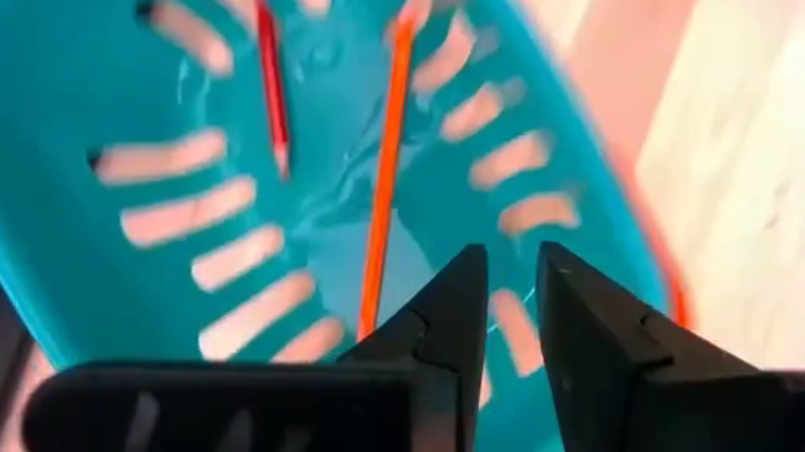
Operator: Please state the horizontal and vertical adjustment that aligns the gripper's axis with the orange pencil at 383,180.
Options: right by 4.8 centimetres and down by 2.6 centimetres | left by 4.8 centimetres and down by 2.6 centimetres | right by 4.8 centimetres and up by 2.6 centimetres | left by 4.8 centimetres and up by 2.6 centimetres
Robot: left by 4.8 centimetres and down by 2.6 centimetres
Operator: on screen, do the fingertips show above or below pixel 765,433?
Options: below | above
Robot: above
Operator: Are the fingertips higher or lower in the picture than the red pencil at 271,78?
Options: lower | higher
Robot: lower
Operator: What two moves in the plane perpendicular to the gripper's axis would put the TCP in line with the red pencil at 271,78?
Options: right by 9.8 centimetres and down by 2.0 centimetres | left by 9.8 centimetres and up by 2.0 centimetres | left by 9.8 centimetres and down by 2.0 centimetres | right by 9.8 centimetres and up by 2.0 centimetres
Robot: left by 9.8 centimetres and up by 2.0 centimetres
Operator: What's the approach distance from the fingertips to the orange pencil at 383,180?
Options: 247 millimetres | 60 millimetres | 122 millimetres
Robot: 122 millimetres
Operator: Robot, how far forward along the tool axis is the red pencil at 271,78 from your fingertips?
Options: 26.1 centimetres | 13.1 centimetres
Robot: 13.1 centimetres
